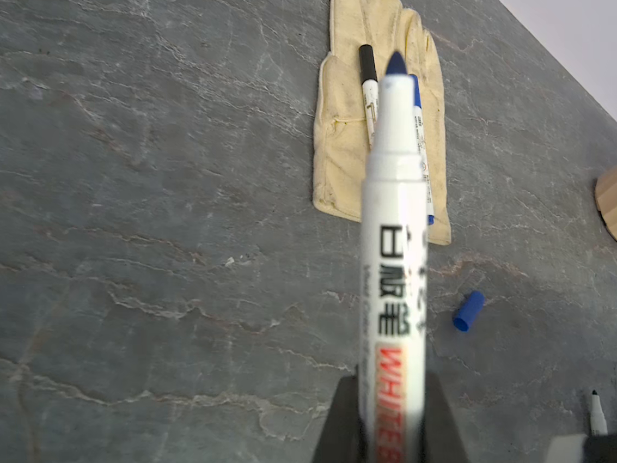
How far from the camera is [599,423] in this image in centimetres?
32.6

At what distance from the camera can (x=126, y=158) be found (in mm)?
229

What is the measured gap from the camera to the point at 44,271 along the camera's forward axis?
0.20 meters

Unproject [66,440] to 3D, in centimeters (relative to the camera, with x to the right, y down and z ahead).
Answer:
(-10.0, 8.2, 19.3)

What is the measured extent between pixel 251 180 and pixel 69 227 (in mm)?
96

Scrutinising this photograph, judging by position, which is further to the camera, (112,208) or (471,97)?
(471,97)

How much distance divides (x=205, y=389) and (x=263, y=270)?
0.07 metres

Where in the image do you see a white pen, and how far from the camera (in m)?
(393,231), 0.065 m

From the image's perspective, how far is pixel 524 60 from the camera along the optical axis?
18.61 inches

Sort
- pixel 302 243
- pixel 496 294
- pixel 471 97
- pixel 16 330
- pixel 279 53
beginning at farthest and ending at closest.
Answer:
pixel 471 97 > pixel 496 294 > pixel 279 53 > pixel 302 243 > pixel 16 330

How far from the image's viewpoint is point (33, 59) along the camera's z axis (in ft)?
0.73

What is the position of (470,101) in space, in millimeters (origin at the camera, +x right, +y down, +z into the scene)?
(187, -140, 386)

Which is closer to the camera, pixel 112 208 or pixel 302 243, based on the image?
pixel 112 208

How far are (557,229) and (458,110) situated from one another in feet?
0.60

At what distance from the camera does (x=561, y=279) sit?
37.0cm

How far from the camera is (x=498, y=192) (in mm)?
364

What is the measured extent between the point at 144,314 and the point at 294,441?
105 mm

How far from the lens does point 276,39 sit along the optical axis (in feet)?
0.96
